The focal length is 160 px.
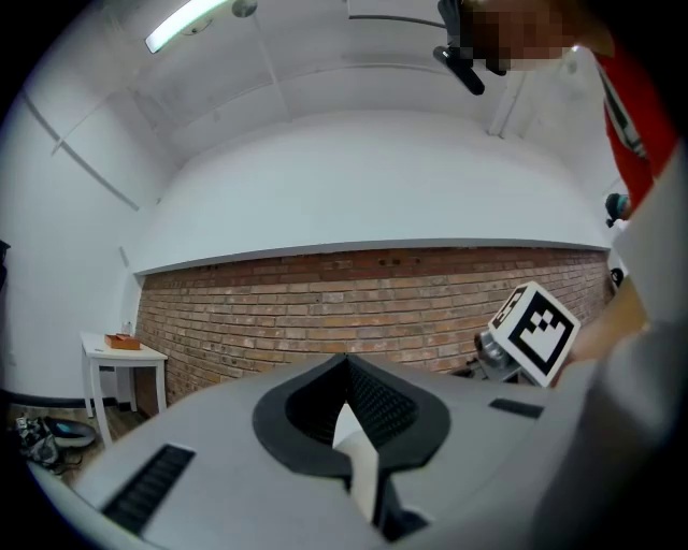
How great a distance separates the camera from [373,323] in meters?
0.755

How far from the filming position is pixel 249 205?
3.051 ft

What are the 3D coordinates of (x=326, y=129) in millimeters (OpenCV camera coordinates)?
(-161, -1325, 1184)

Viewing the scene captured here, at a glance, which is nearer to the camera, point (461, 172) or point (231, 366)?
point (231, 366)

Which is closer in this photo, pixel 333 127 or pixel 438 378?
pixel 438 378

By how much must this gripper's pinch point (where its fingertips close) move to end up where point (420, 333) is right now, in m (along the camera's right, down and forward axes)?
(0.362, 0.232, 0.605)

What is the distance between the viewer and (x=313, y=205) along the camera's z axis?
86.0 centimetres

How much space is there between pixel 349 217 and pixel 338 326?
550 millimetres

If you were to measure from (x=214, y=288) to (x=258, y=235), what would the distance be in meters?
0.509

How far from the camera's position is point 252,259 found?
3.128 feet

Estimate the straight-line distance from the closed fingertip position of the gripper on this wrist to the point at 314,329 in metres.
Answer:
0.717

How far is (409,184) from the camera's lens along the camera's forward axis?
2.807 ft

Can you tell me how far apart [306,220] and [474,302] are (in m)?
1.003

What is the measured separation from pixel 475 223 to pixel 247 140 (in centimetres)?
224.1

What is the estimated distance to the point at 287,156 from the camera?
3.537 feet

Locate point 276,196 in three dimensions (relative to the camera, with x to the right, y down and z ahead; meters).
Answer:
(-0.424, -0.497, 0.926)

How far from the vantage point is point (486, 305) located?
0.713m

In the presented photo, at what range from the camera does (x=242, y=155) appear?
121.3cm

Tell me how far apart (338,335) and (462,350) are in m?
0.633

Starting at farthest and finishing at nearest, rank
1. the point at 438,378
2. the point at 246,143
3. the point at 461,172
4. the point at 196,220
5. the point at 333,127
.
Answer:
the point at 246,143
the point at 333,127
the point at 196,220
the point at 461,172
the point at 438,378

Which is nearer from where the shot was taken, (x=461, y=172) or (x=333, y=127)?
(x=461, y=172)

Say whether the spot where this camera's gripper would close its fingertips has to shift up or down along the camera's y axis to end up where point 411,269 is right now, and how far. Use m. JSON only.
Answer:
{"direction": "up", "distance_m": 0.082}

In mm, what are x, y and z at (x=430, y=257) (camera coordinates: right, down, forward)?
(480, -96, 837)

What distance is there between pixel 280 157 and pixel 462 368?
1558 mm

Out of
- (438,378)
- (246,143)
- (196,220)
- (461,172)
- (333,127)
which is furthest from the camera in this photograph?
(246,143)

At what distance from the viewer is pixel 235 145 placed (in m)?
1.333

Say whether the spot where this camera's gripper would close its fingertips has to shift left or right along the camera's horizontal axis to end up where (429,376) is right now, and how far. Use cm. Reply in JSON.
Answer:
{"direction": "right", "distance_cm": 3.5}
